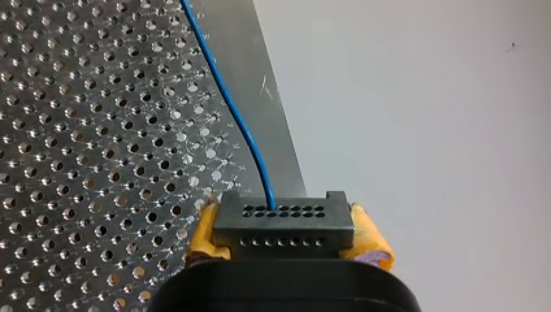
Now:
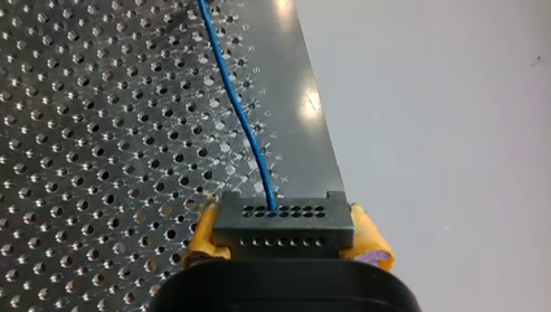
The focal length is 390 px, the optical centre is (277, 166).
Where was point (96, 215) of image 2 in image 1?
[83, 223]
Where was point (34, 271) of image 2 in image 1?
[21, 280]
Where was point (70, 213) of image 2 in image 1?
[57, 222]
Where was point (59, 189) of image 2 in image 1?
[44, 198]
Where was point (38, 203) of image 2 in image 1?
[23, 213]
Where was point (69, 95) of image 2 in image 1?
[51, 104]
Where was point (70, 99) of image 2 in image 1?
[53, 108]
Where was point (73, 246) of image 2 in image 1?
[61, 254]
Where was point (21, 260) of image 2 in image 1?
[7, 270]
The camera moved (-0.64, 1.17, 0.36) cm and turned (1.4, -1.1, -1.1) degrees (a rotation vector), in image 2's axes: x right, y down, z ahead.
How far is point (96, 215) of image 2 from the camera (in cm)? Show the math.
In image 1: (83, 223)
Lens distortion: small
Without the rotation = (83, 223) rotated by (-1.4, 1.1, 1.1) degrees = (90, 229)
Parallax in y = 229 - 215 = 14 px
Pixels from centre = 229 - 166 = 63 px
Depth = (focal length * move down - pixels from centre * move ahead) / parallax = (390 * 1.17 - 63 * 0.36) / 14 = (456.3 - 22.68) / 14 = 433.62 / 14 = 31.0 cm
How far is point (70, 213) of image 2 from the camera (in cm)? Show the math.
In image 1: (57, 222)
Lens distortion: small
Without the rotation = (57, 222) rotated by (-1.4, 1.1, 1.1) degrees = (65, 227)
Parallax in y = 227 - 213 = 14 px
Pixels from centre = 227 - 166 = 61 px
Depth = (focal length * move down - pixels from centre * move ahead) / parallax = (390 * 1.17 - 61 * 0.36) / 14 = (456.3 - 21.96) / 14 = 434.34 / 14 = 31.0 cm
